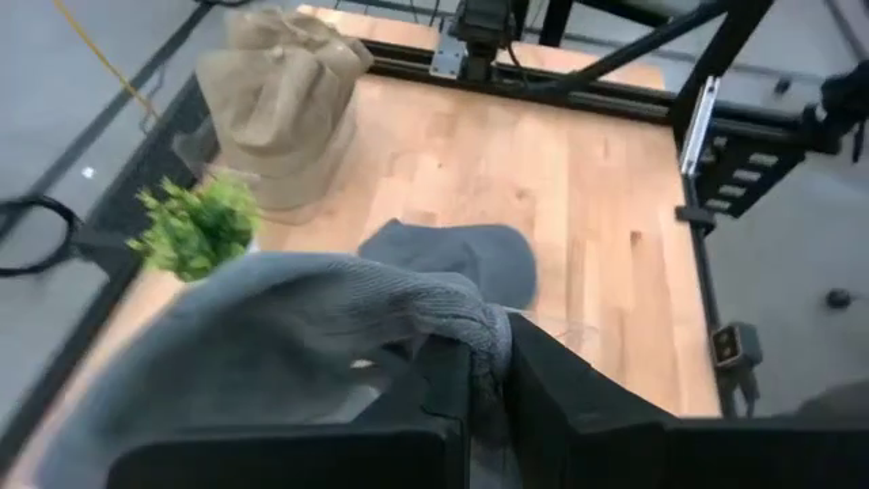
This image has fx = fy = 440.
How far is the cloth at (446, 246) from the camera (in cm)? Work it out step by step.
Real size ≈ 20.6 cm
Edges: (385, 224), (536, 278)
Apparent size = √((536 − 385)² + (278 − 224)²) = 160 px
Depth = focal length × real size / apparent size = 440 × 20.6 / 160 = 56.6 cm
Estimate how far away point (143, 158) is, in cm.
100.1
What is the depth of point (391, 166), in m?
0.68
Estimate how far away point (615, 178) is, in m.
0.70
